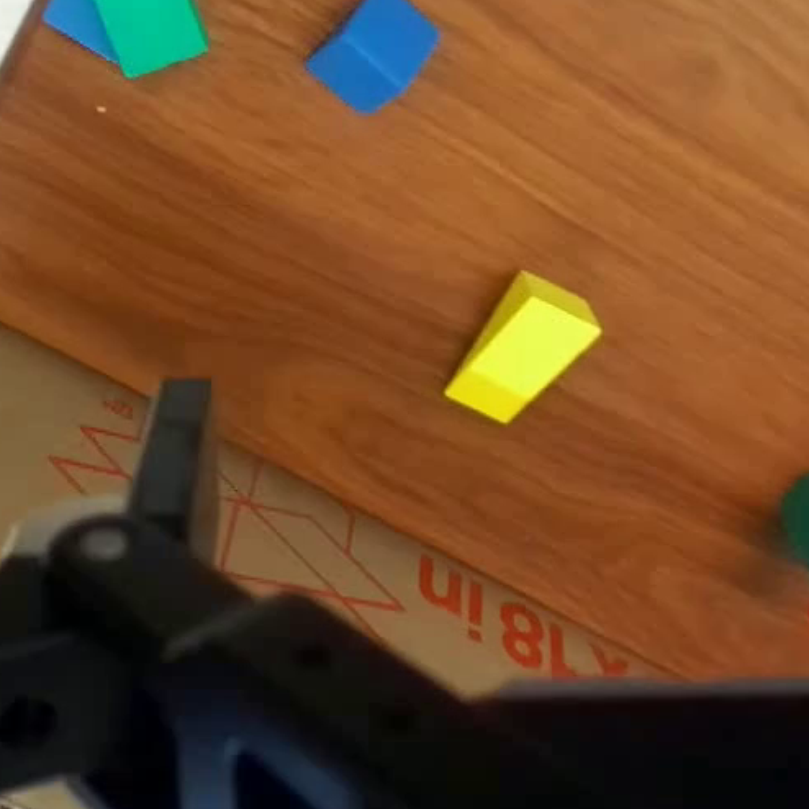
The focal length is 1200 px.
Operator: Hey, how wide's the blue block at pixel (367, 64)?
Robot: Approx. 4.0 cm.
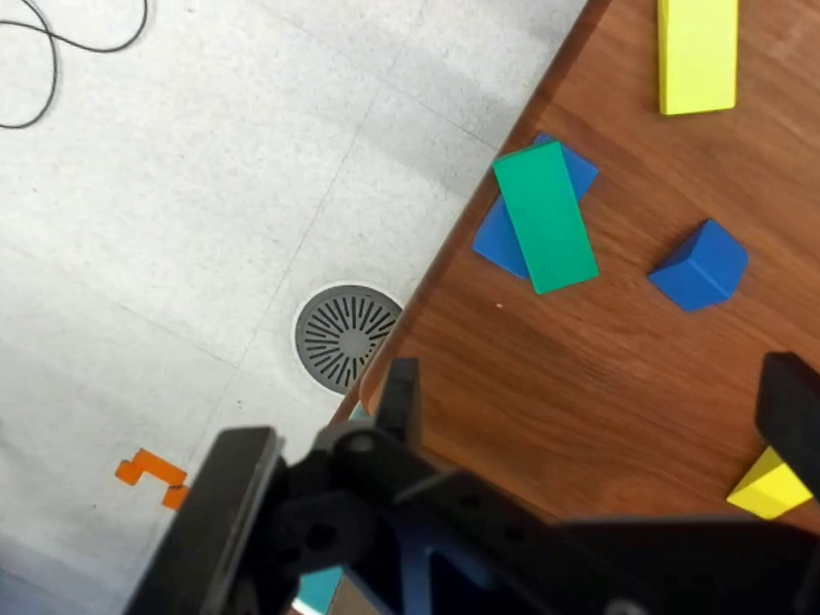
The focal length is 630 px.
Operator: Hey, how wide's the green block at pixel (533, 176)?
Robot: Approx. 2.7 cm.
